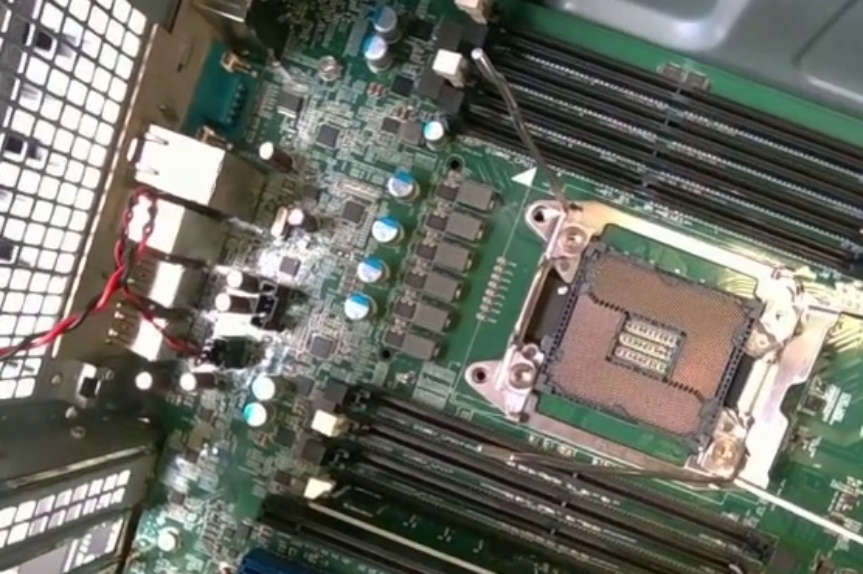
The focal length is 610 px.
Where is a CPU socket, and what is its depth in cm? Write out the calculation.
Position in the image: (693, 362)
Endpoints: (527, 300), (783, 396)
Size in the image = sqrt((783 - 527)**2 + (396 - 300)**2) = 273 px
Actual size ~ 8.5 cm
Depth = focal length * actual size / size in the image = 610 * 8.5 / 273 = 19.0 cm
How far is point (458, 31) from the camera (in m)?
0.19
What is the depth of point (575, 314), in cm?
19.9
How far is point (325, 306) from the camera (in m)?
0.21
